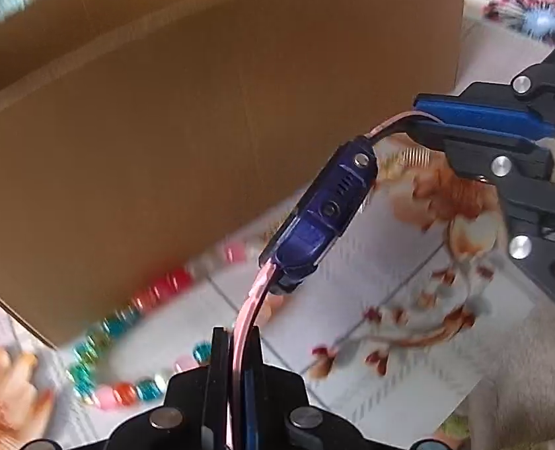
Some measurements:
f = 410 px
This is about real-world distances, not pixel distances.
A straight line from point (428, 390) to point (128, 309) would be 13.4 cm long.
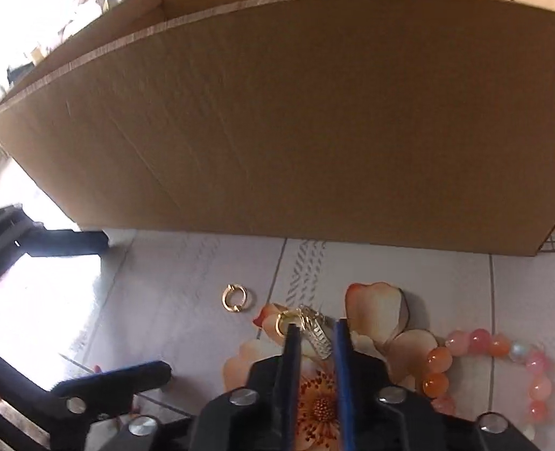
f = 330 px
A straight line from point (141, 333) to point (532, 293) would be 18.8 cm long.
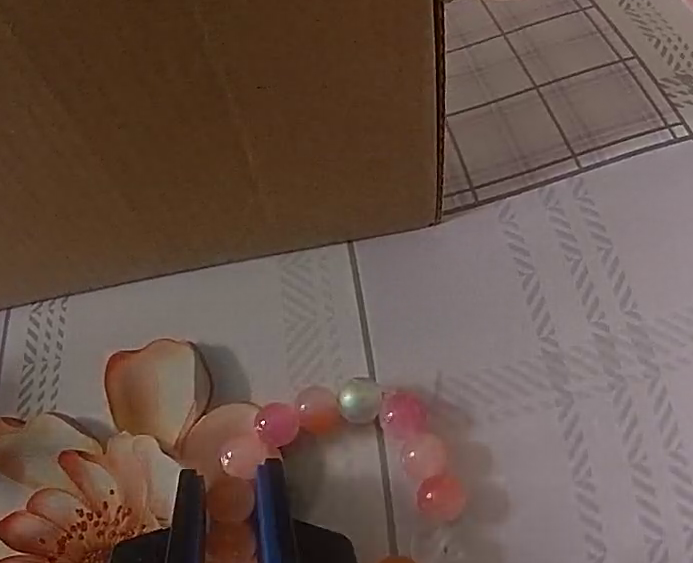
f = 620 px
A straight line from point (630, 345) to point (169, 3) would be 11.2 cm long.
